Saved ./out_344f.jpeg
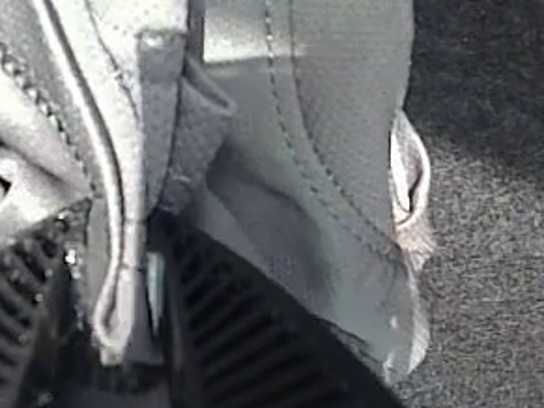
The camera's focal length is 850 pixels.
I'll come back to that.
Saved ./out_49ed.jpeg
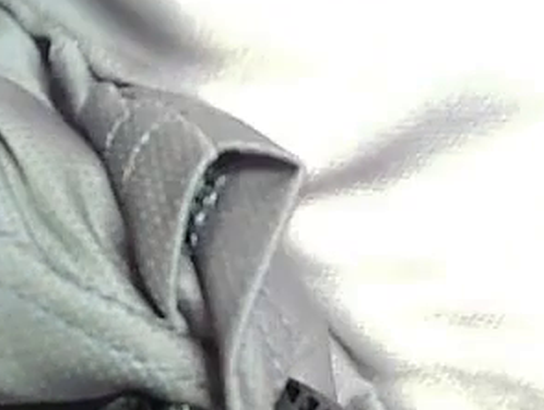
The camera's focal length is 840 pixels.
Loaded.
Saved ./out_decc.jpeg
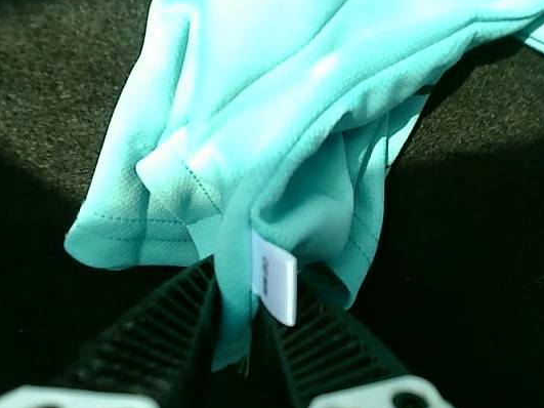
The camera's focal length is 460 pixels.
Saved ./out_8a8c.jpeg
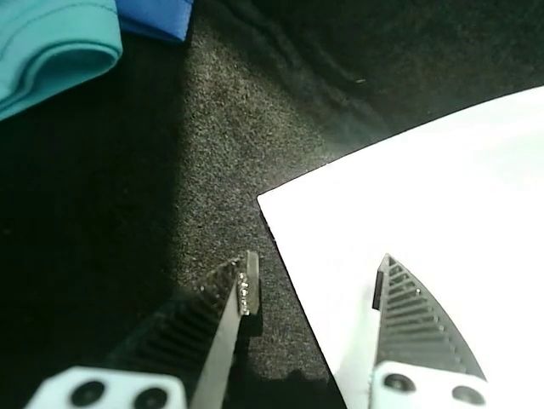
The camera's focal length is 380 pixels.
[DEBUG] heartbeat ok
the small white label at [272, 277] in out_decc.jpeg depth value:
4.2 inches
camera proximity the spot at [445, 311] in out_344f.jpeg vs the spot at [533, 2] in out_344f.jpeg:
the spot at [533, 2] in out_344f.jpeg
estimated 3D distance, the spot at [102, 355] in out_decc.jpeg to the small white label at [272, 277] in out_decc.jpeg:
1.5 inches
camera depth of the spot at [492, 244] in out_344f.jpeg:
8.1 inches
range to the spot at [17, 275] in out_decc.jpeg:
7.4 inches
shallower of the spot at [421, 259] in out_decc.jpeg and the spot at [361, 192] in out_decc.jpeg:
the spot at [361, 192] in out_decc.jpeg
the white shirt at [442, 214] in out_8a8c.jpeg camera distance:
5.6 inches
